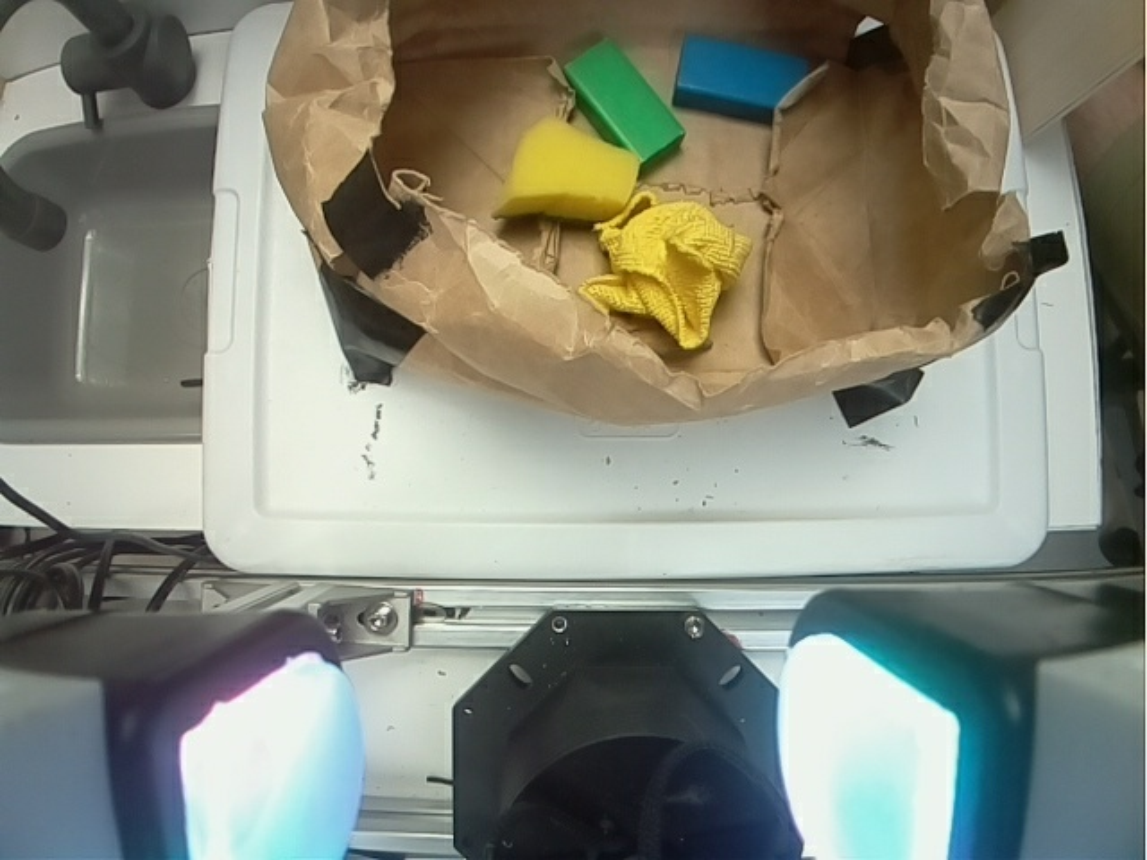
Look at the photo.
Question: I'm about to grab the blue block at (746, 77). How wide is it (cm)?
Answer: Roughly 3.5 centimeters.

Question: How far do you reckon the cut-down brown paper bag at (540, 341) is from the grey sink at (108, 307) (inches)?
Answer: Estimated: 13.7 inches.

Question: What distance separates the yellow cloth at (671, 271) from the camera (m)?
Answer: Maybe 0.239 meters.

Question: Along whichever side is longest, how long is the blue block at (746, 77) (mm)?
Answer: Best guess, 56 millimeters.

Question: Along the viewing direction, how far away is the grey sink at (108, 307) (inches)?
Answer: It's about 14.3 inches away.

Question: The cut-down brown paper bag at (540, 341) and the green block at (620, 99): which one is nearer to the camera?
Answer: I'd say the cut-down brown paper bag.

